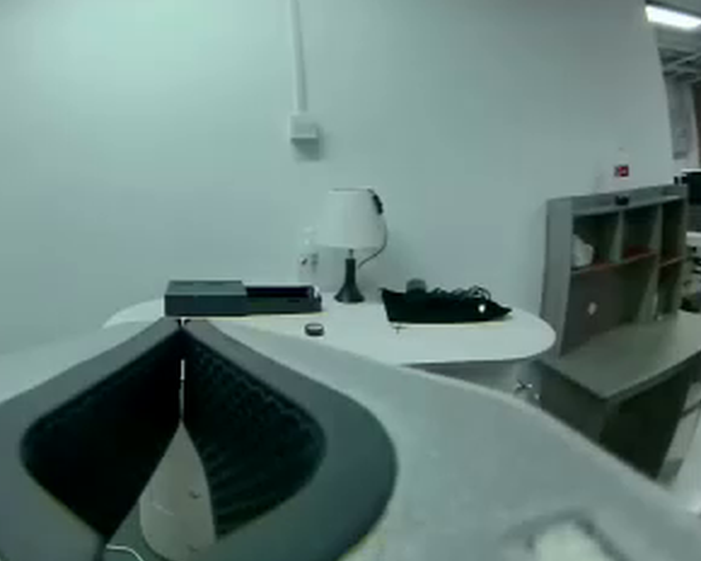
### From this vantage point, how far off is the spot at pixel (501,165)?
146.3 cm.

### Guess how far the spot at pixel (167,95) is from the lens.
106.0 cm.

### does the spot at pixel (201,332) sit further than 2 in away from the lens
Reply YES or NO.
YES.

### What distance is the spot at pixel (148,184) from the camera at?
113.1 cm.

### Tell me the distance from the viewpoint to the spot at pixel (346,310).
121.3 cm.

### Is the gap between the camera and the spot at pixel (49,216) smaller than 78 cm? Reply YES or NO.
NO.

